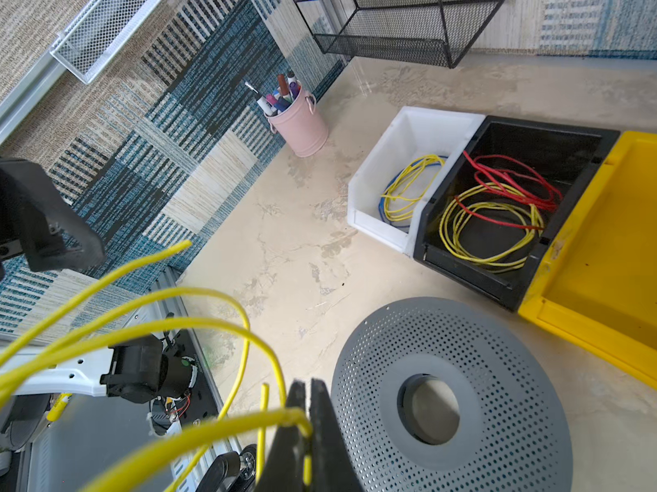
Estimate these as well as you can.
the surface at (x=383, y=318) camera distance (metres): 0.320
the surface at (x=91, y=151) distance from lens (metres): 0.515
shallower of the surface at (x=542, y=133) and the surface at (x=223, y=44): surface at (x=542, y=133)
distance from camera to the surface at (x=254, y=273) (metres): 0.546
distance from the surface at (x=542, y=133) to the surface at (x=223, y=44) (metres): 0.599
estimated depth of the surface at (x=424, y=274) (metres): 0.389
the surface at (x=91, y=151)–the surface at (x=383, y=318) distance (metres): 0.621
